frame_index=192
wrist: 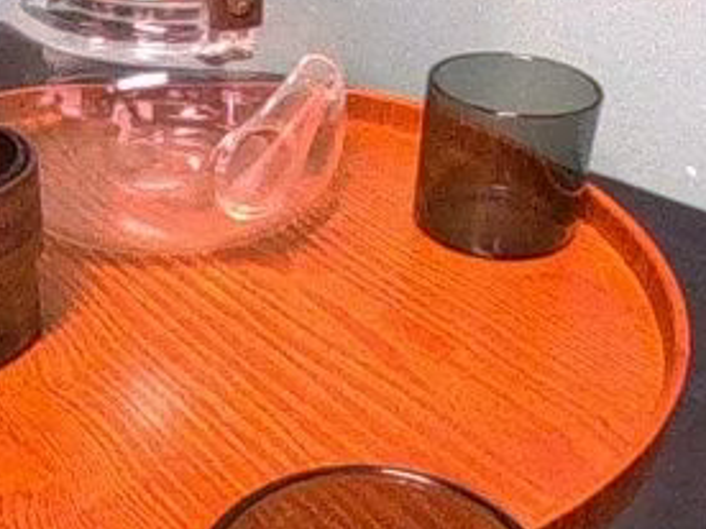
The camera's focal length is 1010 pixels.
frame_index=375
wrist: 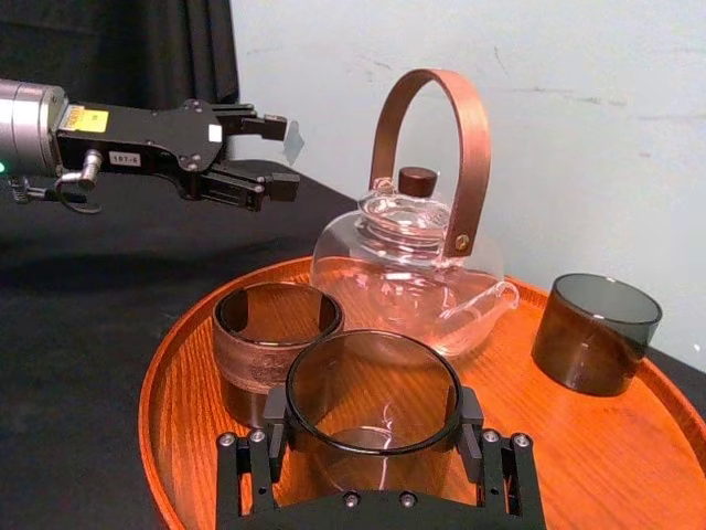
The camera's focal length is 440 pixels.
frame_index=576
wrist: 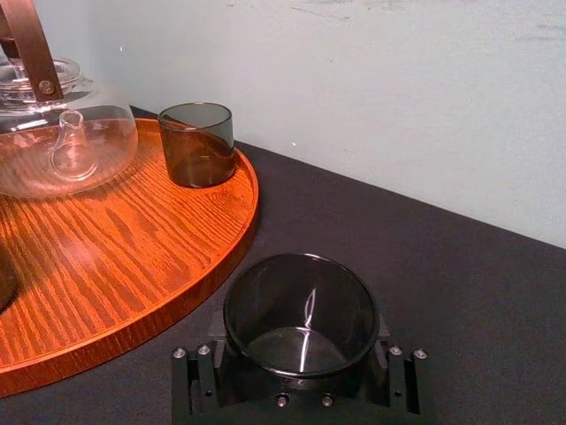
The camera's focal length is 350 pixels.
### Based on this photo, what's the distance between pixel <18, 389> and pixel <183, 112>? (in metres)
about 0.251 m

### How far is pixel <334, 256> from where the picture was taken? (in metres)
about 0.257 m

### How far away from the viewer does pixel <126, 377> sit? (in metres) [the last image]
about 0.178 m

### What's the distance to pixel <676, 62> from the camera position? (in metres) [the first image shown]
about 0.445 m

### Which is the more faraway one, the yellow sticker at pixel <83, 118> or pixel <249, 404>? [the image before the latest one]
the yellow sticker at pixel <83, 118>

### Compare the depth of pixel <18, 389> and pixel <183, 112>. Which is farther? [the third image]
pixel <183, 112>

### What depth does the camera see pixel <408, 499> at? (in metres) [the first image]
about 0.188 m

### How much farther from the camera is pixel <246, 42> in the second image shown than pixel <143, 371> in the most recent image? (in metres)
0.647 m

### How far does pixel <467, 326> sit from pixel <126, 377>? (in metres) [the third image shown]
about 0.195 m

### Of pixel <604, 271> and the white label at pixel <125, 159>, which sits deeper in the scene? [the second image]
pixel <604, 271>

